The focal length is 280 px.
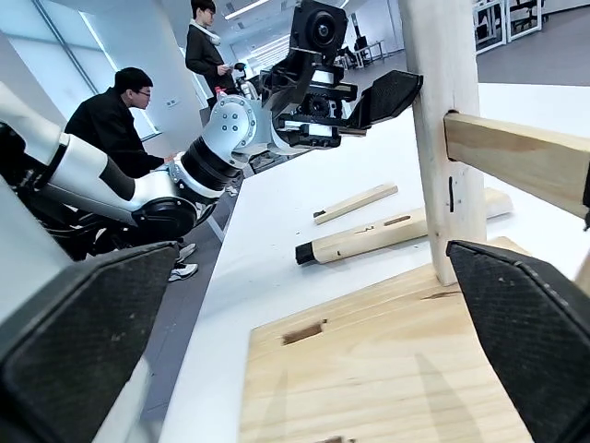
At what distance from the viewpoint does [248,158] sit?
32.6cm

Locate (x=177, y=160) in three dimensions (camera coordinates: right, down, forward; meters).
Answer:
(-0.160, -0.091, 0.345)

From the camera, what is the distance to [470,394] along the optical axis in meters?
0.168

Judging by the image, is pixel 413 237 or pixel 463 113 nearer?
pixel 463 113

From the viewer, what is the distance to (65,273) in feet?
0.203

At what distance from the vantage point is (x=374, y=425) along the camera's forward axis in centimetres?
17.5

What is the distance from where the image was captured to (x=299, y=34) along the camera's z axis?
226 millimetres

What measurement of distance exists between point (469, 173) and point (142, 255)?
0.200m

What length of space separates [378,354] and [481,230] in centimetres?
12.2

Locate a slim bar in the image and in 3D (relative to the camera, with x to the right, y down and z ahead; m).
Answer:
(355,202), at (0.073, -0.048, 0.426)

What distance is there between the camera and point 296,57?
0.214 m

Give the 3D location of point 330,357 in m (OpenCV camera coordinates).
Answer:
(0.018, 0.099, 0.225)

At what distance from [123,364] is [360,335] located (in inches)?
7.53

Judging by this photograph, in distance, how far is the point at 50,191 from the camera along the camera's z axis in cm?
28.2

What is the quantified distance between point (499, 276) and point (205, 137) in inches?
12.46

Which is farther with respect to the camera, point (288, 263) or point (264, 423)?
point (288, 263)

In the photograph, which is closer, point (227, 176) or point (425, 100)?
point (425, 100)

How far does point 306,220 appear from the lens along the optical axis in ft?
1.544
